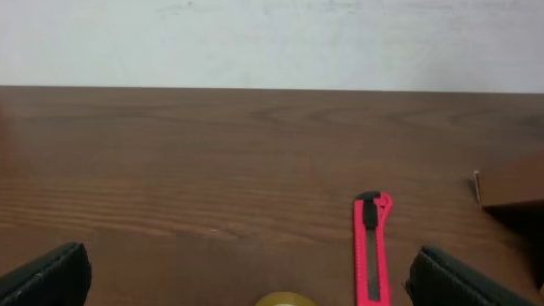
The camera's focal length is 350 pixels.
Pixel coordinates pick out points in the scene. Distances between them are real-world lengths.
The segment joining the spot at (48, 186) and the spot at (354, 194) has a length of 34.4 centimeters.
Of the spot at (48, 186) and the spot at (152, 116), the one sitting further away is the spot at (152, 116).
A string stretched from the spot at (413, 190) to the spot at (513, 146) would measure 17.8 centimeters.
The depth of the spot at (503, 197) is 33.4 centimeters.
